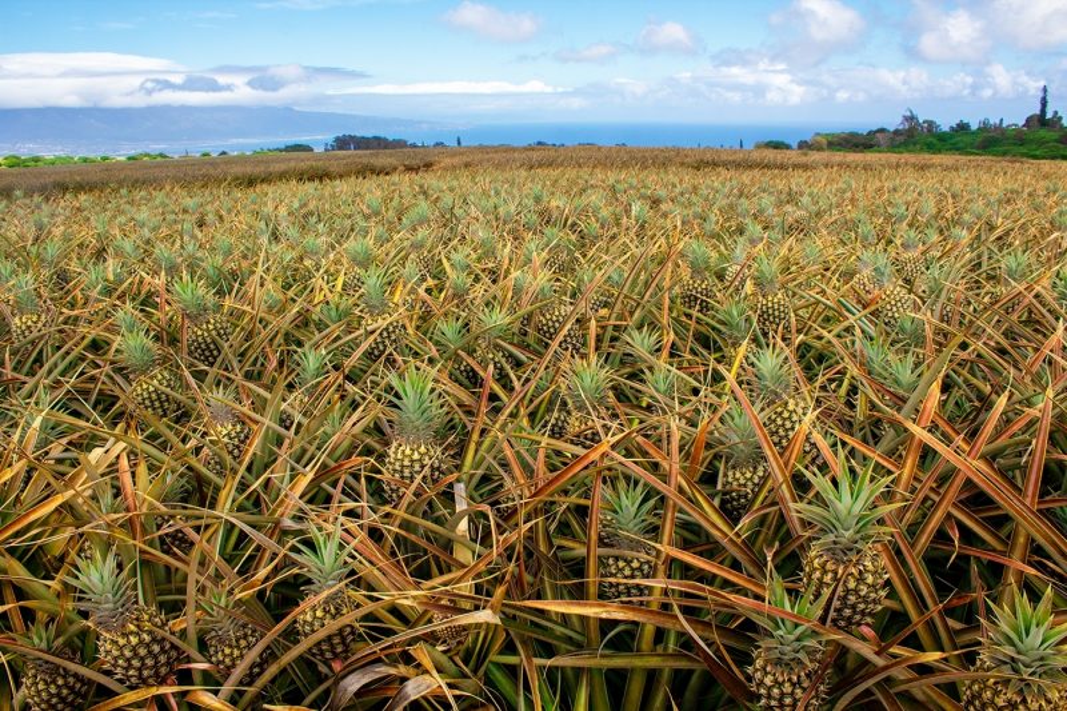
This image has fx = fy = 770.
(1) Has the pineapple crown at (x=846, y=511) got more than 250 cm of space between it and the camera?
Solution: no
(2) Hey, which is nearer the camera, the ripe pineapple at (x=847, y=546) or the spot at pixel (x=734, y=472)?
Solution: ripe pineapple at (x=847, y=546)
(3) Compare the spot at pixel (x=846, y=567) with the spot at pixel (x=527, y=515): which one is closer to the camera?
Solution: spot at pixel (x=846, y=567)
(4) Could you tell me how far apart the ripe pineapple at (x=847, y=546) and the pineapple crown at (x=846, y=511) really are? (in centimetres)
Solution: 9
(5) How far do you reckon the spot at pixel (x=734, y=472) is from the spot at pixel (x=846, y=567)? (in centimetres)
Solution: 50
